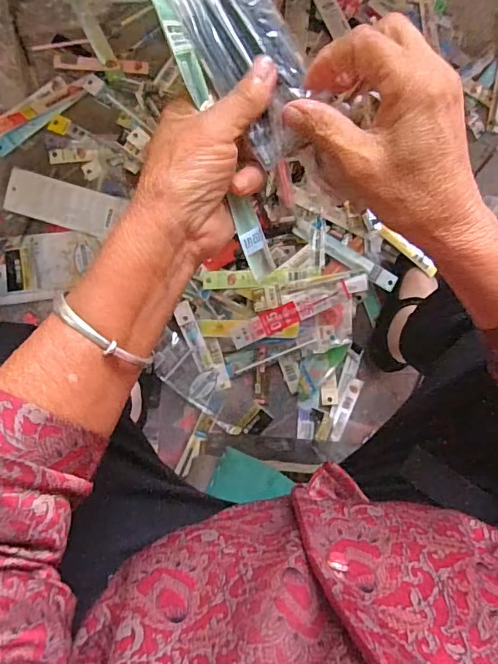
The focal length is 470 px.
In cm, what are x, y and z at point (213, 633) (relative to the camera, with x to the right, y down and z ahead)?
(-1.5, 12.8, 20.8)

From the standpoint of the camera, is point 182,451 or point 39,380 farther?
point 182,451

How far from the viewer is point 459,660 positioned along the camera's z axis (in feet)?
0.623

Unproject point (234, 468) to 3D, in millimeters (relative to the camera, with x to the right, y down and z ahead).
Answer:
(-14, 140, 500)

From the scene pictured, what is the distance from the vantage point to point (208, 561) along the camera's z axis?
0.254m

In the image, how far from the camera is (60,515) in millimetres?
252

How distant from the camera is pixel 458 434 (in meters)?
0.364

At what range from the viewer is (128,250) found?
9.42 inches

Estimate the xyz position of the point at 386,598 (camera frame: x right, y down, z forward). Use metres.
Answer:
(0.063, 0.121, 0.221)

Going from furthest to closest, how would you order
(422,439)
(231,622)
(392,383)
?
(392,383) > (422,439) > (231,622)

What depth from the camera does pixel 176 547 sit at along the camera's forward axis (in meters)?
0.267

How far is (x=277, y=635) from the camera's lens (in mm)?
195

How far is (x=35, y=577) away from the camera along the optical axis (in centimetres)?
23.9

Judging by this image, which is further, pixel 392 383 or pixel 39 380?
pixel 392 383

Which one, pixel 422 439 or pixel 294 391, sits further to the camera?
pixel 294 391

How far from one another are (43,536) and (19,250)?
580mm

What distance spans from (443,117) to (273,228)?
49.6 centimetres

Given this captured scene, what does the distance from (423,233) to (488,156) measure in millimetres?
668

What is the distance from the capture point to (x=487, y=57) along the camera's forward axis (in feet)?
2.502

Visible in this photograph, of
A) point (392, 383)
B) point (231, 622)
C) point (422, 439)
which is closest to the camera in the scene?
point (231, 622)

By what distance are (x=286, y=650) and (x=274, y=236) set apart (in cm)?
58.9

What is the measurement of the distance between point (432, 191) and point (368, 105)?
5.7cm

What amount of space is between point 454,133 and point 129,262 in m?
0.172
